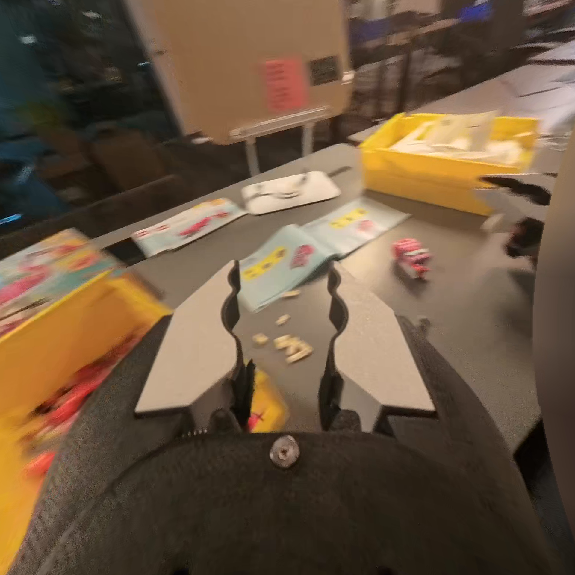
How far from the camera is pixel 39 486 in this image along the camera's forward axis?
0.816 ft

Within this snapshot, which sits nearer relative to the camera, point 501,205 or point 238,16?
point 501,205

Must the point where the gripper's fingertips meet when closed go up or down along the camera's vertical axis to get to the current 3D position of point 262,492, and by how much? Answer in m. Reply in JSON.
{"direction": "down", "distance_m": 0.053}

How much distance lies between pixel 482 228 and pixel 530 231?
17.3cm

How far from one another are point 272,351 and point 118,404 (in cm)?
27.7

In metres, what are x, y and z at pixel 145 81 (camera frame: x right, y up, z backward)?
(-1.927, 2.796, -3.271)

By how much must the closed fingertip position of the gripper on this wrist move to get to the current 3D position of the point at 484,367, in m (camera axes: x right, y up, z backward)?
(0.234, -0.111, -0.135)

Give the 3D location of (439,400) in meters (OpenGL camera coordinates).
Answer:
(0.040, -0.030, -0.064)

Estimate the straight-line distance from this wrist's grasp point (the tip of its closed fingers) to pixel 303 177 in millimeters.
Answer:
586

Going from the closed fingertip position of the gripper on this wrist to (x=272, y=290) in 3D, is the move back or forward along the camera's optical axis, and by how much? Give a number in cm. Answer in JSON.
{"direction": "forward", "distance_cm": 25.5}

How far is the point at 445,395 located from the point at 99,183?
10.519ft

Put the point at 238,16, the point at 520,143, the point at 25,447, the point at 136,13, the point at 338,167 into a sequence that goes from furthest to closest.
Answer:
the point at 136,13
the point at 338,167
the point at 520,143
the point at 238,16
the point at 25,447

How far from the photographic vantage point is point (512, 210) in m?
0.292

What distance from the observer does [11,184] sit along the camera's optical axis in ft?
9.152

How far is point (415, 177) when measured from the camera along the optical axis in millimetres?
501

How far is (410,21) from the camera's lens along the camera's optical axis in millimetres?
2078

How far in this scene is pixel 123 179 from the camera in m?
2.390

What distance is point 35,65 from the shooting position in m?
3.007

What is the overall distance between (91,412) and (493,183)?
434mm

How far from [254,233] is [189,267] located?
0.154m

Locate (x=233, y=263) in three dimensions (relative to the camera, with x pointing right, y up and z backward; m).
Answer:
(-0.029, 0.013, -0.128)

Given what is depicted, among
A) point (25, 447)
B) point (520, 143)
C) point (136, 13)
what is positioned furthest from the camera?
point (136, 13)

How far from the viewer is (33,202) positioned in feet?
8.388

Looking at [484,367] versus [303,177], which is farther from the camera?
[303,177]

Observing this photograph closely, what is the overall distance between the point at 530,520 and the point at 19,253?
0.698 meters

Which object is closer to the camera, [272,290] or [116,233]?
[272,290]

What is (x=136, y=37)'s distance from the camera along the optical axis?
9.604ft
